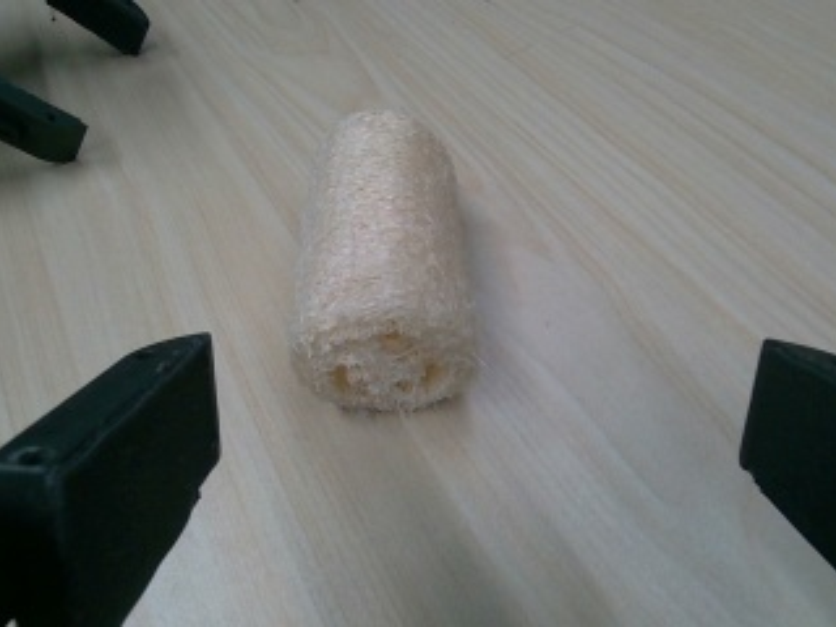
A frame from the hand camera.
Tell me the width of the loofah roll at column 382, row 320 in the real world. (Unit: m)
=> 0.043
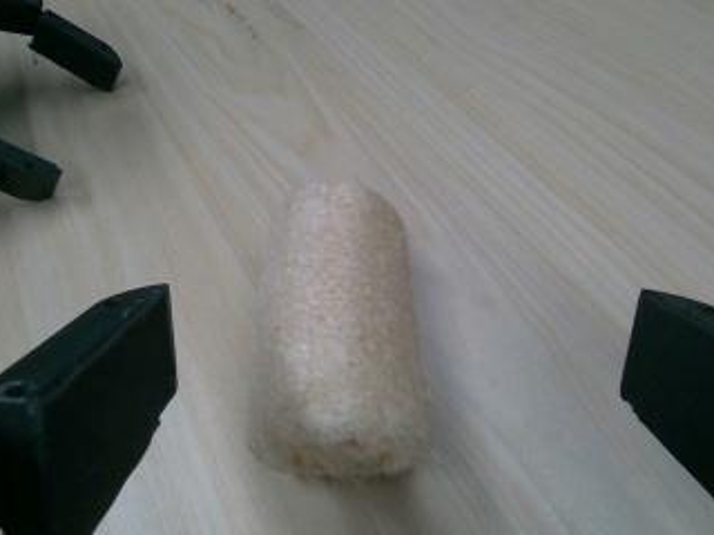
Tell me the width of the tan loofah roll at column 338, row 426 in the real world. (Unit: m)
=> 0.042
